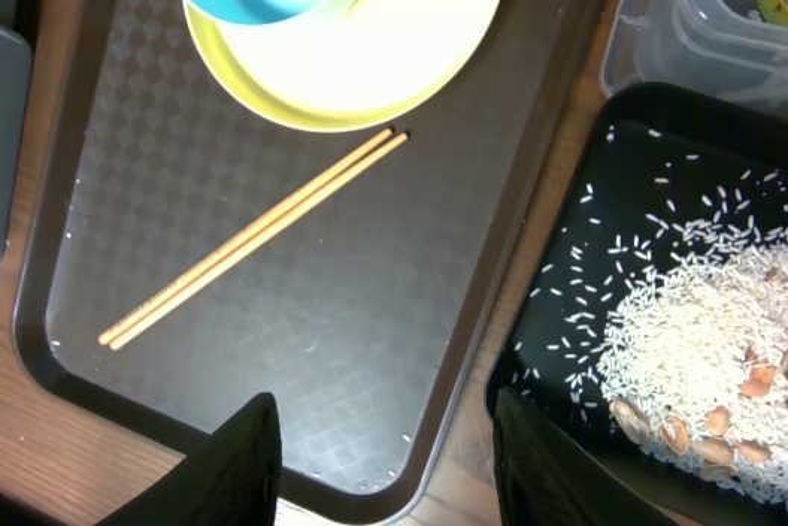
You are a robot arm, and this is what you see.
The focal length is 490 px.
> Does the black tray near <738, 139> lie left or right of the jaws? Answer in a sentence.
Relative to the gripper, the black tray near <738, 139> is on the right.
> In the approach direction, what's the distance between the fingertips and the black tray near <738, 139>? A rough figure will do. Answer in a sentence.
Moving straight along its axis, the tool tip reaches the level of the black tray near <738, 139> after 167 mm.
